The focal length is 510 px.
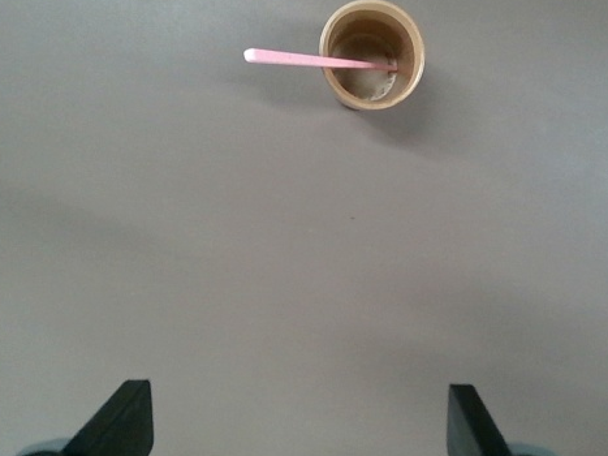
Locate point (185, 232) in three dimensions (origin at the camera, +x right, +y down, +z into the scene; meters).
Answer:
(-0.127, 0.004, 0.552)

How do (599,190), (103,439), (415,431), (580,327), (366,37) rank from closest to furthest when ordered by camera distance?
(103,439)
(366,37)
(599,190)
(580,327)
(415,431)

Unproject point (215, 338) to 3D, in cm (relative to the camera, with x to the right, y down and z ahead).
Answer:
(-9.8, 12.3, 57.7)

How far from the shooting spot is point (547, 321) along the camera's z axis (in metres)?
0.54

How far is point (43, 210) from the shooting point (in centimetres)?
56.1

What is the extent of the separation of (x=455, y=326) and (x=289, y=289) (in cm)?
18.7

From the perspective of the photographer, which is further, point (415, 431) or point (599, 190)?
point (415, 431)

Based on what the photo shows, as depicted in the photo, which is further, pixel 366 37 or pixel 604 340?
pixel 604 340

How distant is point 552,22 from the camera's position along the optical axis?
1.555 ft

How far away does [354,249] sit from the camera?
541 mm

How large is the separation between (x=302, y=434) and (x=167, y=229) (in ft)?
0.93

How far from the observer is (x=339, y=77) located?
1.633 ft

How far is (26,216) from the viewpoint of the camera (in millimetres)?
564

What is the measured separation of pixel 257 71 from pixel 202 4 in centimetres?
8.3

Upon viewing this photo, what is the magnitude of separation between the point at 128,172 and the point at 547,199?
44.3 cm

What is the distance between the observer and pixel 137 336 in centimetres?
58.4

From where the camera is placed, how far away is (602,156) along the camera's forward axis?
498mm

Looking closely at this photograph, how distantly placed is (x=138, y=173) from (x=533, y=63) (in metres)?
0.42

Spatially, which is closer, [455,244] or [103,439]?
[103,439]

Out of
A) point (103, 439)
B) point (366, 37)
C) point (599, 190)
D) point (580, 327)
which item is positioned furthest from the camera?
point (580, 327)

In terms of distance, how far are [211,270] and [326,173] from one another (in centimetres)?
16.4

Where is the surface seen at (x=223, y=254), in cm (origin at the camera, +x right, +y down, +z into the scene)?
(-8.7, 2.8, 55.4)

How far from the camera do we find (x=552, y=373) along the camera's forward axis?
0.55m
